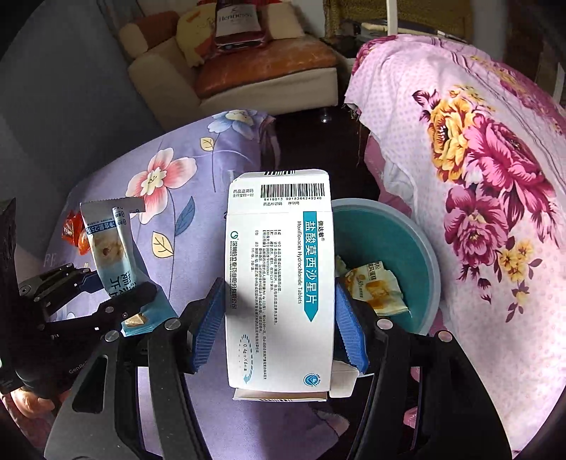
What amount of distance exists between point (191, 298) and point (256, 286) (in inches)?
5.59

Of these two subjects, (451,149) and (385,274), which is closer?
(451,149)

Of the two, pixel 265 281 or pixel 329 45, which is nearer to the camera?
pixel 265 281

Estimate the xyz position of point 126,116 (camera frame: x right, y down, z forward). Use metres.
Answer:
(-0.648, -0.470, 0.666)

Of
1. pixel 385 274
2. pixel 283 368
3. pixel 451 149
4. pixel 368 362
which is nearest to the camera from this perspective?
pixel 368 362

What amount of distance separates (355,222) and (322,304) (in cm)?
23.5

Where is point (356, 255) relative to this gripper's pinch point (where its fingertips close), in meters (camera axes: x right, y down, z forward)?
(0.148, 0.018, 0.271)

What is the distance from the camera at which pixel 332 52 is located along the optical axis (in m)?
0.732

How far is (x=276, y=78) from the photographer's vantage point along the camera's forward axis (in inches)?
30.04

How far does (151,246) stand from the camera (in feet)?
0.864

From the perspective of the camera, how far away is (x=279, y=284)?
4.36 inches

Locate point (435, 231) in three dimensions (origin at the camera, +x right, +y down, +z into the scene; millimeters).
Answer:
(257, 6, 291)

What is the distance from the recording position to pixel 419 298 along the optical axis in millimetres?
251

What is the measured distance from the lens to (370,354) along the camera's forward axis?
0.067 m

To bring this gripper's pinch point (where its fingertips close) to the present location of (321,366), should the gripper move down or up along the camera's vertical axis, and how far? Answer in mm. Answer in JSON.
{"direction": "down", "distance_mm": 39}

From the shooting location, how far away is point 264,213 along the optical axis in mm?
120

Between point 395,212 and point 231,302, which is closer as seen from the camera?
point 231,302

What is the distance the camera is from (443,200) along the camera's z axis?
26.2 cm

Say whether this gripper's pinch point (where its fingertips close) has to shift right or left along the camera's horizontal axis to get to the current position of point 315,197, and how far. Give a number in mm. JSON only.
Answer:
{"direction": "right", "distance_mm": 18}

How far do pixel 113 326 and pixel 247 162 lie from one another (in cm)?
27.7

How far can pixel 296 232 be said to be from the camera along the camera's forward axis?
0.116m

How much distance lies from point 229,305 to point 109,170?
529 millimetres

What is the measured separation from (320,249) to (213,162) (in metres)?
0.260

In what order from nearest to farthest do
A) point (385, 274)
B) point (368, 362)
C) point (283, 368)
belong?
point (368, 362) → point (283, 368) → point (385, 274)

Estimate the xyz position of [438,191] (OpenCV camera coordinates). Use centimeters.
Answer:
(24.5, -5.4, 26.7)

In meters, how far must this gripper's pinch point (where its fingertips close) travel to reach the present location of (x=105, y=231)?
0.159

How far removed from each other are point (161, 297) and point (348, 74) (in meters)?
1.308
